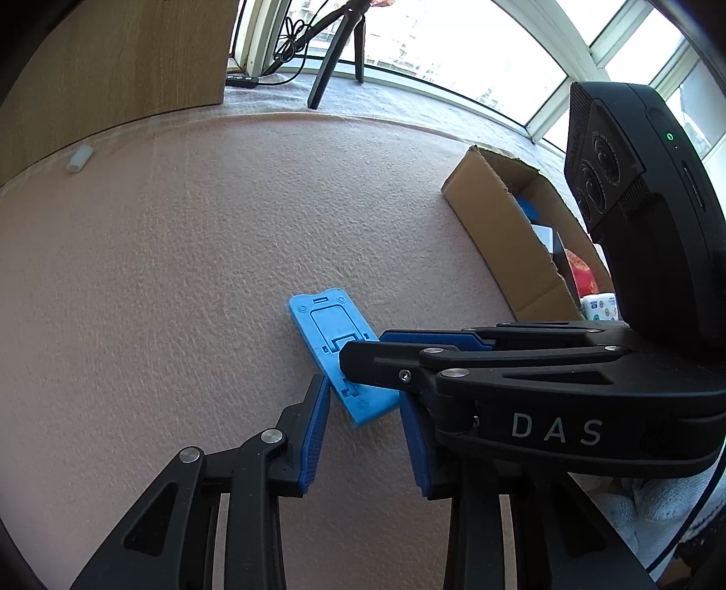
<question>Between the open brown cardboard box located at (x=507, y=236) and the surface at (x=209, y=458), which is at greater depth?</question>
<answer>the open brown cardboard box located at (x=507, y=236)</answer>
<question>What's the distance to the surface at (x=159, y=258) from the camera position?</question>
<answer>5.4 in</answer>
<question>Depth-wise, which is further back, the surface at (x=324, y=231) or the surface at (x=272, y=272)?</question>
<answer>the surface at (x=324, y=231)</answer>
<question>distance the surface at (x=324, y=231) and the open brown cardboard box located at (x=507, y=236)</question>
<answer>6.1 in</answer>
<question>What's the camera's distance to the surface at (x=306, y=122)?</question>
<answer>9.9 in</answer>
